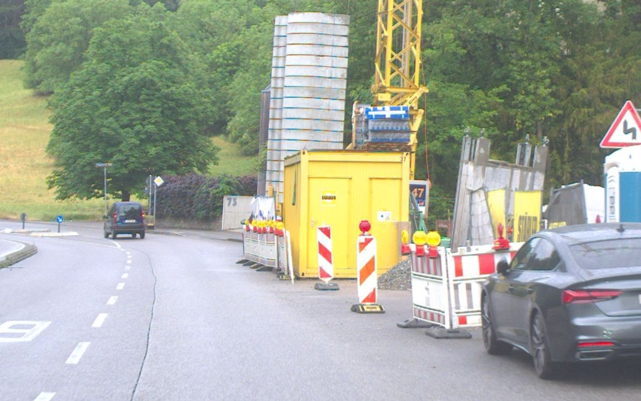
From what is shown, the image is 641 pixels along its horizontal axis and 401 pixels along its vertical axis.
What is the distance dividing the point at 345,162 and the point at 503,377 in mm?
24111

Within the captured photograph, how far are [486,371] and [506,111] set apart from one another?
36597mm

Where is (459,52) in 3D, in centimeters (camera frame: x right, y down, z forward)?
(408, -433, 5432)

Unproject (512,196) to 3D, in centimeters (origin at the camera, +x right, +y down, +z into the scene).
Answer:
(393, -8, 3768)

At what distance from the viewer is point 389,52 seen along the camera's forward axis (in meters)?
58.1

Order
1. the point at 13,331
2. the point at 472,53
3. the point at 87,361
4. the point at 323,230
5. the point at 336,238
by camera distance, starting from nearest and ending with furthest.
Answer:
the point at 87,361 < the point at 13,331 < the point at 336,238 < the point at 323,230 < the point at 472,53

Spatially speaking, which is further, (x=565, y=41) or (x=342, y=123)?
(x=565, y=41)

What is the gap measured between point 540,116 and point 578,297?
39685 mm

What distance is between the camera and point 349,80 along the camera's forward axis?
4867 centimetres

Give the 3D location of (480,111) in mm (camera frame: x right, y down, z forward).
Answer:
(4758, -2644, 54888)

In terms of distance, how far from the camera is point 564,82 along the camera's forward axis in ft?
183

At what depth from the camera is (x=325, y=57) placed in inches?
1912

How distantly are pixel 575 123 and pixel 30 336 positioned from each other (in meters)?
36.2

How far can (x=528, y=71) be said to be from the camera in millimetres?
55306

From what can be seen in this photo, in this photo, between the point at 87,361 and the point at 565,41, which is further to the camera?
the point at 565,41

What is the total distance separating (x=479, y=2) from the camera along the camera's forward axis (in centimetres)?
6618

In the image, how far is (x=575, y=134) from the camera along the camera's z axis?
56.2m

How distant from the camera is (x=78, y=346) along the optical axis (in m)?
20.0

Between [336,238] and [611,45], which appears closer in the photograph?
[336,238]

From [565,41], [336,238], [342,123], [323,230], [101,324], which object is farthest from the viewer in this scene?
[565,41]

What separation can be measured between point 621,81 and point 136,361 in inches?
1571

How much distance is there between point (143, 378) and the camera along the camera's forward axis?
1679 cm

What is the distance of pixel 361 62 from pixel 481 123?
21.1ft
